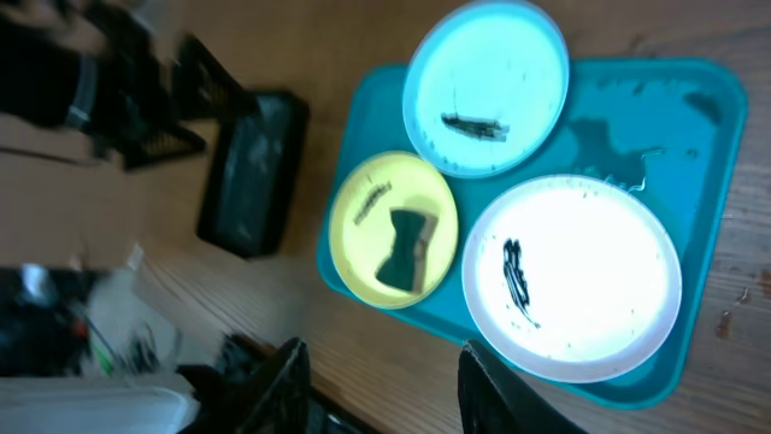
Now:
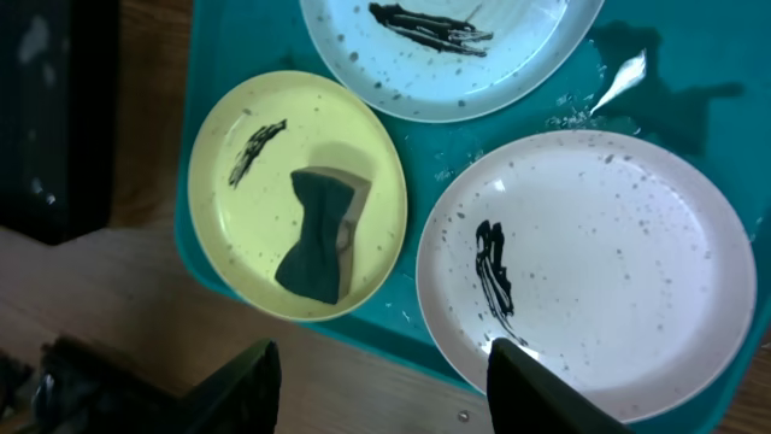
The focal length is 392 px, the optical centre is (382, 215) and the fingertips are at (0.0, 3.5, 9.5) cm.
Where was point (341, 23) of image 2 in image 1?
[425, 127]
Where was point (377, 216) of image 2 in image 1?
[441, 240]
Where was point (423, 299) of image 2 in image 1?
[468, 294]
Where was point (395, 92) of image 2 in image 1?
[455, 164]
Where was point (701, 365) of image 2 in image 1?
[658, 334]
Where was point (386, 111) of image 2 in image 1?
[448, 174]
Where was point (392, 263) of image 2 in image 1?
[447, 268]
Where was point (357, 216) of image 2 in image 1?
[428, 239]
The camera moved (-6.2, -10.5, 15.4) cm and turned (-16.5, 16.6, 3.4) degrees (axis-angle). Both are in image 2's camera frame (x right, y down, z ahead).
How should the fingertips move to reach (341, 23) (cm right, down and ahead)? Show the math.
In image 1: (425, 127)
Lens distortion: small
With the camera's turn undone = (425, 127) rotated by (16.5, -16.6, -3.4) degrees = (298, -6)
Shift in x = 298 − 341 = -43 px
Pixels from centre = 298 − 382 = -84 px
Depth = (focal length × move right − pixels from centre × move ahead) ÷ shift = (392 × (-6.2) − (-84) × 15.4) ÷ (-43) = (-2430.4 − (-1293.6)) ÷ (-43) = -1136.8 ÷ (-43) = 26.4 cm
Right of the camera = (x − centre x) × depth ÷ focal length = (341 − 382) × 26.4 ÷ 392 = -2.8 cm
Down from the camera = (y − centre y) × depth ÷ focal length = (23 − 215) × 26.4 ÷ 392 = -12.9 cm
From the fingertips = (right, down, depth) − fingertips = (-2.8, -12.9, 26.4) − (0.0, 3.5, 9.5) = (-2.8, -16.4, 16.9) cm
If I closed now, would that point be between the fingertips? no
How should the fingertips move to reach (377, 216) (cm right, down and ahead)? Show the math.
In image 1: (441, 240)
Lens distortion: small
With the camera's turn undone = (441, 240) rotated by (16.5, -16.6, -3.4) degrees = (324, 125)
Shift in y = 125 − 216 = -91 px
Pixels from centre = 125 − 215 = -90 px
Depth = (focal length × move down − pixels from centre × move ahead) ÷ shift = (392 × (-10.5) − (-90) × 15.4) ÷ (-91) = (-4116 − (-1386)) ÷ (-91) = -2730 ÷ (-91) = 30.0 cm
Right of the camera = (x − centre x) × depth ÷ focal length = (377 − 382) × 30.0 ÷ 392 = -0.4 cm
Down from the camera = (y − centre y) × depth ÷ focal length = (216 − 215) × 30.0 ÷ 392 = 0.1 cm
From the fingertips = (right, down, depth) − fingertips = (-0.4, 0.1, 30.0) − (0.0, 3.5, 9.5) = (-0.4, -3.4, 20.5) cm
If I closed now, would that point be between the fingertips? no
